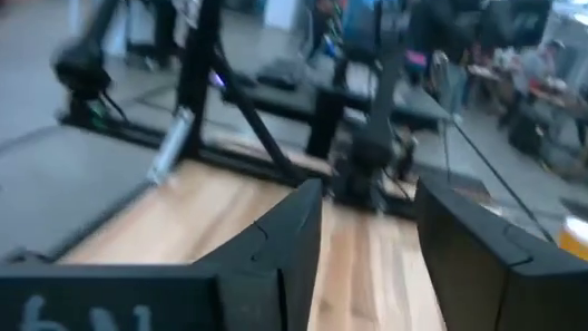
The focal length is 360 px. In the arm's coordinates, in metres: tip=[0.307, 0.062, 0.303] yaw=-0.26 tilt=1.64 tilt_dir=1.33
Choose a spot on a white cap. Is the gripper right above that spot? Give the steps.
White cap: at (586, 232)
Where the gripper would land: below the picture
Error right in the picture ≈ 0.302 m
Error up in the picture ≈ 0.253 m
Picture right, in the arm's axes = (cos(yaw), sin(yaw)) = (cos(-0.26), sin(-0.26)) = (0.966, -0.257)
Picture up, in the arm's axes = (-sin(yaw), cos(yaw)) = (0.257, 0.966)
Move = error right × picture right + error up × picture up = 0.302 × (0.966, -0.257) + 0.253 × (0.257, 0.966) = (0.357, 0.167) m
New position = tip + move = (0.307, 0.062) + (0.357, 0.167) = (0.664, 0.229) m
Distance to move = √(0.357² + 0.167²) = 0.394 m
Lined up (within 0.02 m)? 0.394 ≥ 0.02, so no
